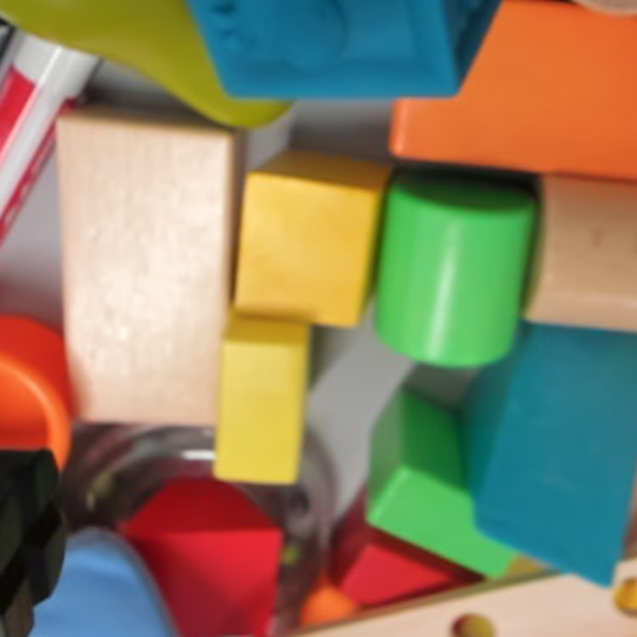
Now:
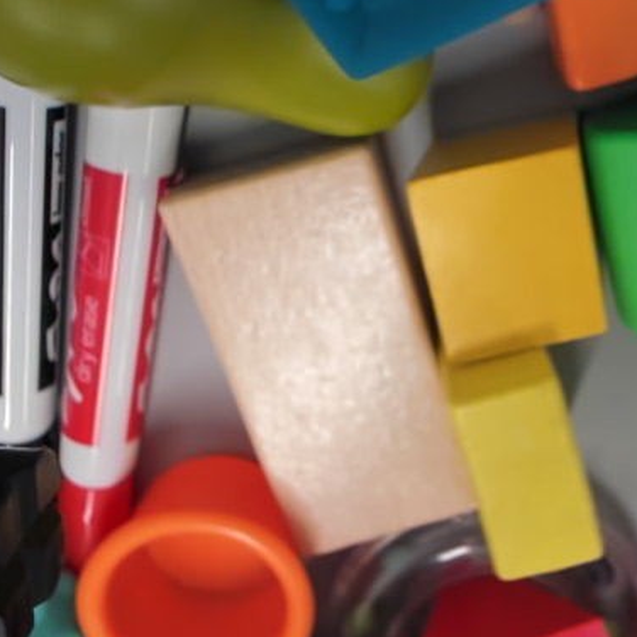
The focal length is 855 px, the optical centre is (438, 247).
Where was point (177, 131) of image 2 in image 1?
[90, 70]
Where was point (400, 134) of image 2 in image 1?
[260, 136]
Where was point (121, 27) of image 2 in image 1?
[78, 0]
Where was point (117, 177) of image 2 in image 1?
[32, 84]
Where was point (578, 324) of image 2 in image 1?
[336, 315]
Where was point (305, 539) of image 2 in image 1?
[79, 406]
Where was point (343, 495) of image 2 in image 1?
[120, 381]
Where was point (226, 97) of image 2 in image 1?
[137, 66]
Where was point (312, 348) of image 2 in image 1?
[137, 264]
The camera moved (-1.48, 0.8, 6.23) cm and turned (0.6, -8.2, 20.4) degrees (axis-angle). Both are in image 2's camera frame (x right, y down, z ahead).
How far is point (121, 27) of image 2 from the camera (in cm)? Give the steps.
Match in image 1: (78, 0)
Lens distortion: small
With the camera's turn undone = (78, 0) rotated by (-0.6, 8.2, -20.4) degrees = (156, 135)
Shift in y = 135 − 27 = 108 px
Pixels from centre = 135 − 247 = -112 px
Depth = (focal length × move down − pixels from centre × move ahead) / shift = (855 × 0.8 − (-112) × 6.23) / 108 = (684 − (-697.76)) / 108 = 1381.76 / 108 = 12.8 cm
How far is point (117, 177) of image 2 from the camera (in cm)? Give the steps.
Match in image 1: (32, 84)
Lens distortion: small
With the camera's turn undone = (32, 84) rotated by (-0.6, 8.2, -20.4) degrees = (144, 224)
Shift in y = 224 − 177 = 47 px
Pixels from centre = 224 − 247 = -23 px
Depth = (focal length × move down − pixels from centre × move ahead) / shift = (855 × 0.8 − (-23) × 6.23) / 47 = (684 − (-143.29)) / 47 = 827.29 / 47 = 17.6 cm
